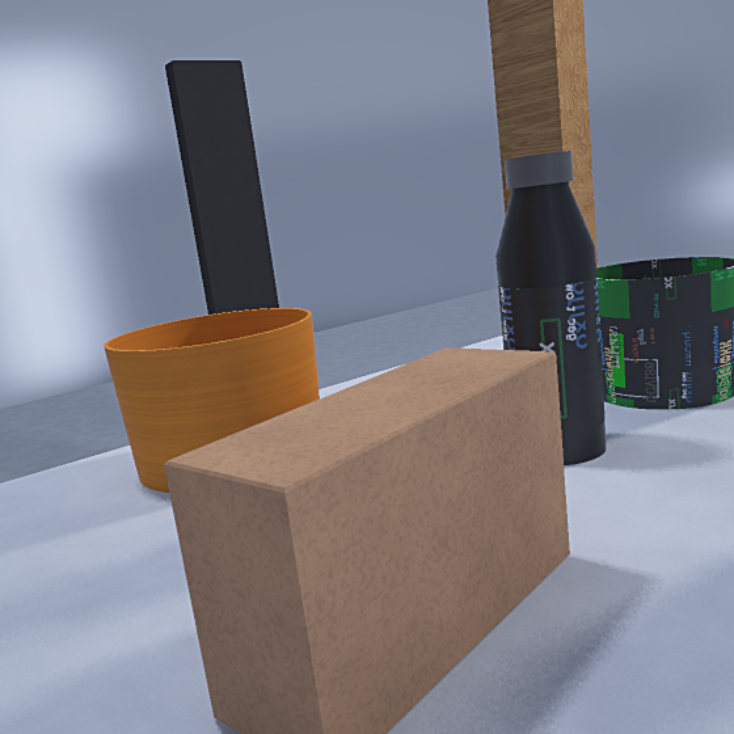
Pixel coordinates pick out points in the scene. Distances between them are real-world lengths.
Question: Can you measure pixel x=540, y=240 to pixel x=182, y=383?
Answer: 17.9 centimeters.

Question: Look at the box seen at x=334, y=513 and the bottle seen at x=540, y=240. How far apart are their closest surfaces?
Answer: 7.5 centimeters.

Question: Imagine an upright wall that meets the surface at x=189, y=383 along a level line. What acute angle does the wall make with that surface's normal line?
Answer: 87°.

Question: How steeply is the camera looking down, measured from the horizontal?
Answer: 13°.

